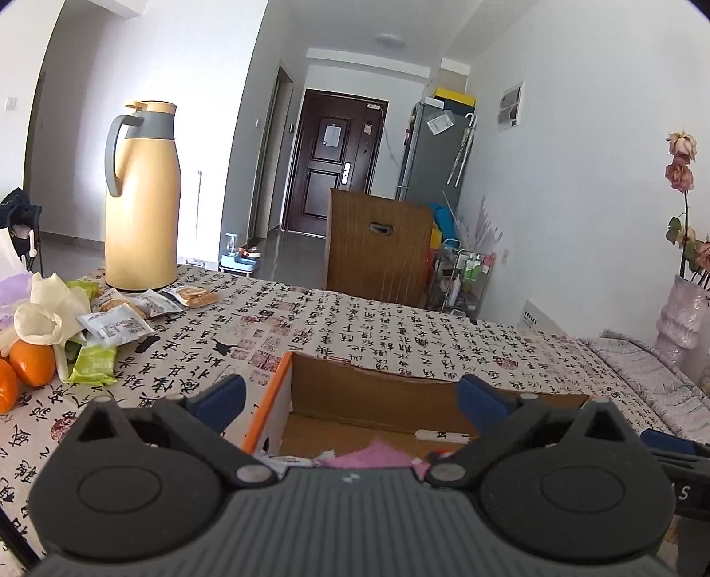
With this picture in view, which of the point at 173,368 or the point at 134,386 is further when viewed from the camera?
the point at 173,368

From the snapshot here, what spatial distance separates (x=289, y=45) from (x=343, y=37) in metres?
0.749

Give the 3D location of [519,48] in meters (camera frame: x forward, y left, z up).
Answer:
(1.679, -1.222, 1.800)

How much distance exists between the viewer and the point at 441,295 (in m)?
2.143

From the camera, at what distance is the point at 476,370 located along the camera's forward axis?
448mm

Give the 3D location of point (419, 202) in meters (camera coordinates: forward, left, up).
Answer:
(2.910, -0.612, 0.851)

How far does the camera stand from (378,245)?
1136mm

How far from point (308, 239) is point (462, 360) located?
13.234 ft

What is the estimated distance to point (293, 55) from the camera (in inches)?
122.57

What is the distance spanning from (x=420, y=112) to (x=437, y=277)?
62.21 inches

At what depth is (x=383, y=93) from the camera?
13.104ft

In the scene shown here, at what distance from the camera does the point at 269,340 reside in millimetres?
419

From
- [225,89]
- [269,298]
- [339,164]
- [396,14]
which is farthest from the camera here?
[339,164]

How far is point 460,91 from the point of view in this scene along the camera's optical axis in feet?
9.883

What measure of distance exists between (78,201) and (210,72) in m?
1.845

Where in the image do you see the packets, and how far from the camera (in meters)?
(118, 329), 0.303 meters

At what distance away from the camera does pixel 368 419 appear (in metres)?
0.300

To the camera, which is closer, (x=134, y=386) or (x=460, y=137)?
(x=134, y=386)
